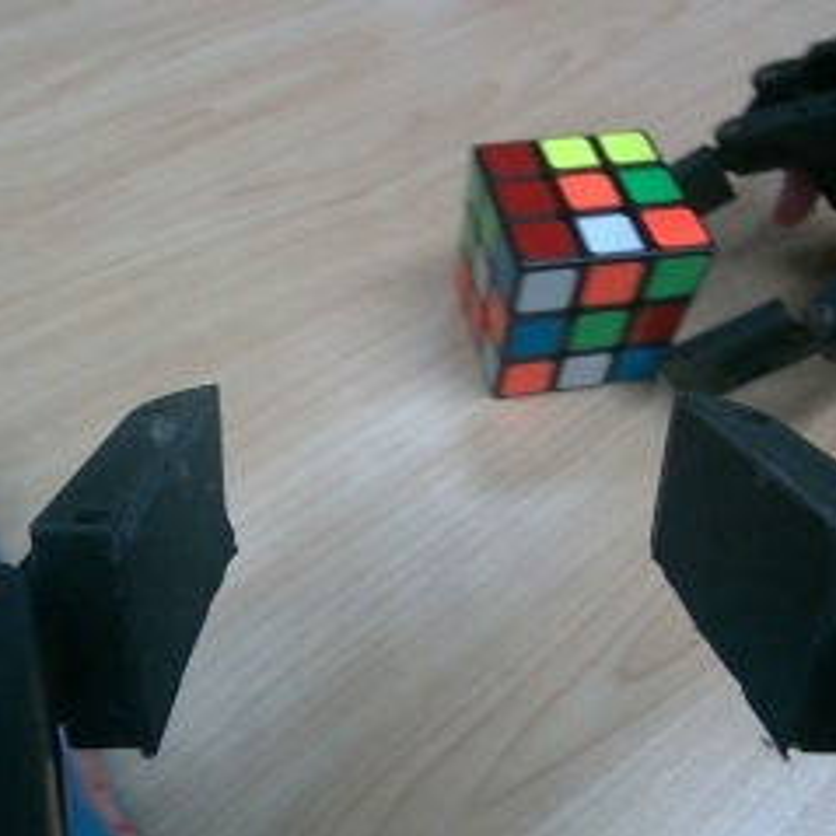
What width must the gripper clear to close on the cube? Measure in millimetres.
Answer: 81
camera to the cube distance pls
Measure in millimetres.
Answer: 203
